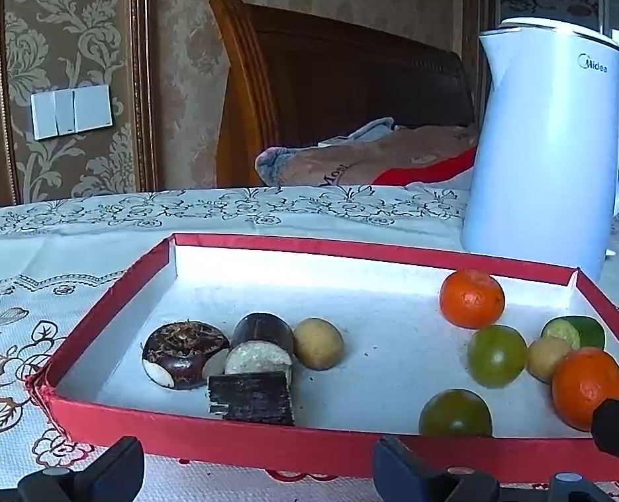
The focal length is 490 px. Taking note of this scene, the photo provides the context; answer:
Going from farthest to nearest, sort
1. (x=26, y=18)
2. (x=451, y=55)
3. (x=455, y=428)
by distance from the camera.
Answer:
(x=451, y=55), (x=26, y=18), (x=455, y=428)

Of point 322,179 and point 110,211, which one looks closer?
point 110,211

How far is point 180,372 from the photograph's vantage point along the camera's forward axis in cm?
23.3

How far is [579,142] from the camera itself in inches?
14.91

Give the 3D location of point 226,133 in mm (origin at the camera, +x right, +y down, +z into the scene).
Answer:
(-205, -305, 1236)

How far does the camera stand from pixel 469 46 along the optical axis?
2.748 meters

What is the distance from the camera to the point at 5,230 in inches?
18.79

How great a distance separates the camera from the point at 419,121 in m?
1.979

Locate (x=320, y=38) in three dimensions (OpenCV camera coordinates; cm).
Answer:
(4.6, -65.9, 143.3)

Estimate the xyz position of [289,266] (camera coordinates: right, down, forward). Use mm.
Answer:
(-14, 11, 359)

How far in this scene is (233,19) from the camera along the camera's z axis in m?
1.142

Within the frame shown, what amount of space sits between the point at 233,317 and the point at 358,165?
34.77 inches

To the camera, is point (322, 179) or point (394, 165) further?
point (394, 165)

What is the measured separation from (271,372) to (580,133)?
1.124ft

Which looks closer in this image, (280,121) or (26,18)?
(26,18)

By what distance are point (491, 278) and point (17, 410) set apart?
0.300 m

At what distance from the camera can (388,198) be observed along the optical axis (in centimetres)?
62.1

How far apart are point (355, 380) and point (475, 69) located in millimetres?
3093

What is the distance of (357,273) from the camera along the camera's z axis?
35.8 cm

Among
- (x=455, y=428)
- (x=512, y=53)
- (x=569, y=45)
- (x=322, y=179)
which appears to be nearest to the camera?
(x=455, y=428)

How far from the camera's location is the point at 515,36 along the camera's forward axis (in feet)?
1.235

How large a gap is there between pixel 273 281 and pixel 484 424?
0.662ft

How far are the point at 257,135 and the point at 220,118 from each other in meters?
0.155
